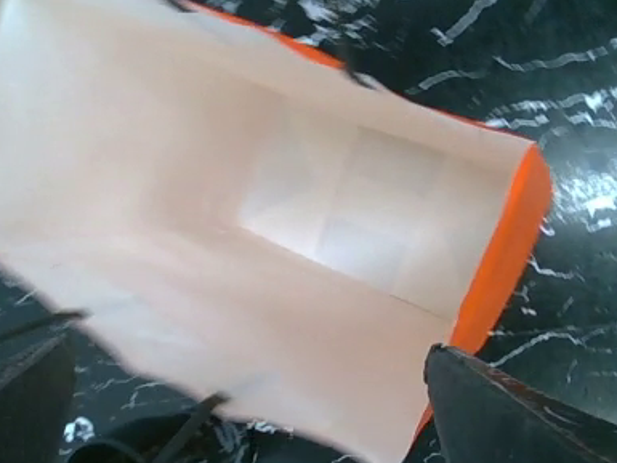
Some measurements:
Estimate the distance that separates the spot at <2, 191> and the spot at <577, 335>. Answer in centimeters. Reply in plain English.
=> As the crow flies, the spot at <2, 191> to the spot at <577, 335> is 35.8 centimeters.
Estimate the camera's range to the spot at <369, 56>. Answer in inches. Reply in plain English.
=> From the viewpoint of this photo, the spot at <369, 56> is 18.5 inches away.
